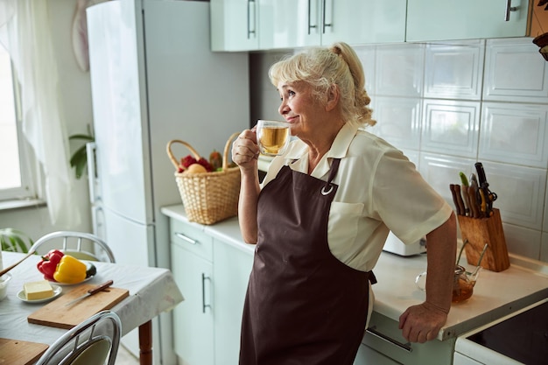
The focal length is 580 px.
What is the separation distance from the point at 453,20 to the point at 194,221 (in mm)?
1415

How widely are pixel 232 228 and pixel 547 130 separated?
4.20 ft

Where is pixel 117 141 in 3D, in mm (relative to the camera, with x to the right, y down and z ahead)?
(-785, -207, 2914)

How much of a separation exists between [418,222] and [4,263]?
5.02ft

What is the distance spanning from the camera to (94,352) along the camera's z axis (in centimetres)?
157

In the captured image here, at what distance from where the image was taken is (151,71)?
2.68m

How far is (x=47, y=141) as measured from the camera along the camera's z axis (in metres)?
3.26

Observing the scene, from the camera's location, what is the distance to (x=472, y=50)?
200 cm

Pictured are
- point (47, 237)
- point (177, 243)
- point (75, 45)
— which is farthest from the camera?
point (75, 45)

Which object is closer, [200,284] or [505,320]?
[505,320]

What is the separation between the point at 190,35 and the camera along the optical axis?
2754 mm

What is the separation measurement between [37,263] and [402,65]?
5.16 feet

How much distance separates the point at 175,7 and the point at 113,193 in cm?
101

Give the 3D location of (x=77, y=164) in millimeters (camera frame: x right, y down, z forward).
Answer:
(-1174, -110, 3465)

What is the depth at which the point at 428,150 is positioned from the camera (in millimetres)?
2225

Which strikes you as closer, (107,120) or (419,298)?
(419,298)

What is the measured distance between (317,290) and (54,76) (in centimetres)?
233

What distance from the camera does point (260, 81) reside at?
310cm

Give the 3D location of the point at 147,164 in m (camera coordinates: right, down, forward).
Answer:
(-0.60, -0.09, 2.75)

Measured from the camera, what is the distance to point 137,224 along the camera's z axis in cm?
285

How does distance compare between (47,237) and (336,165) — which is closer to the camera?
(336,165)

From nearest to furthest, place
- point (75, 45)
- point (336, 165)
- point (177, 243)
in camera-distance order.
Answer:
point (336, 165), point (177, 243), point (75, 45)

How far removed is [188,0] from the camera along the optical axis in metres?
2.87
